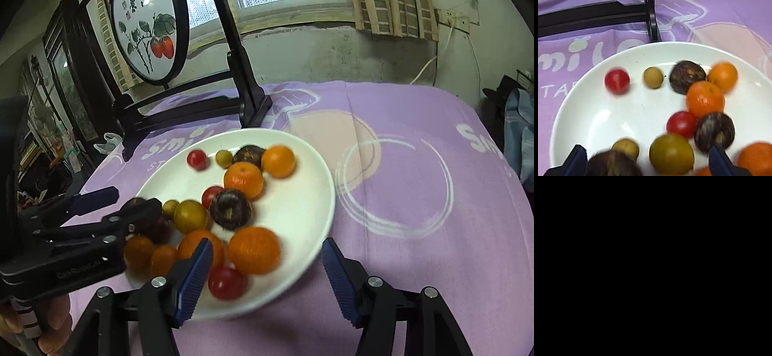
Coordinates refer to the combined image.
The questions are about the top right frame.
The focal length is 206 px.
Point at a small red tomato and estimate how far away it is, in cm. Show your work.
Location: (617, 81)
Endpoints: (617, 68), (617, 95)
Apparent size = 95 - 68 = 27 px
Actual size ≈ 3.1 cm
Distance = focal length · actual size / apparent size = 206 · 3.1 / 27 = 23.7 cm
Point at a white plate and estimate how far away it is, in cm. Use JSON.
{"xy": [583, 117], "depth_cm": 21.6}
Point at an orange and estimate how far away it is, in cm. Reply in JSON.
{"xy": [723, 77], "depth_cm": 22.5}
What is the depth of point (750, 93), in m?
0.231
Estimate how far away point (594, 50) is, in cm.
30.0
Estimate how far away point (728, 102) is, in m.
0.234
